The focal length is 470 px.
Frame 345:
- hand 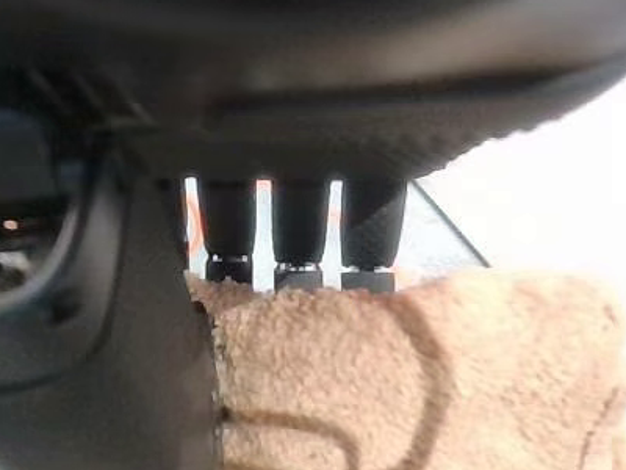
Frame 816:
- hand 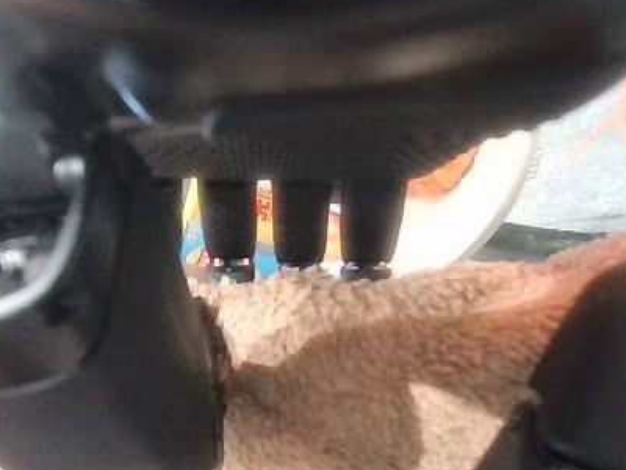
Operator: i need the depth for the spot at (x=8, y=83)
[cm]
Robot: 4.9
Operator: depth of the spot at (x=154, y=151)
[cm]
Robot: 6.1
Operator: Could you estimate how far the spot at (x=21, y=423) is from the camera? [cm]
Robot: 5.6
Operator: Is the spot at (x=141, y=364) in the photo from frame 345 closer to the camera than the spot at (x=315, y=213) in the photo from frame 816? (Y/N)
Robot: Y
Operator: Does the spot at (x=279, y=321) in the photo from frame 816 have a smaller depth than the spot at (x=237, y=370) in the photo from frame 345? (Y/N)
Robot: Y
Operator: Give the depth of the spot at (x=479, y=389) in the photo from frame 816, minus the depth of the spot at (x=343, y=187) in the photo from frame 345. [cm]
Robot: -4.7
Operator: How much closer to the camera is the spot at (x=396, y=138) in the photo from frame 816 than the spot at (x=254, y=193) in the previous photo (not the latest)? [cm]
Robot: 7.2
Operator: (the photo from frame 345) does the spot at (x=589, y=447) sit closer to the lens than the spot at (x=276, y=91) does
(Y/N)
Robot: N
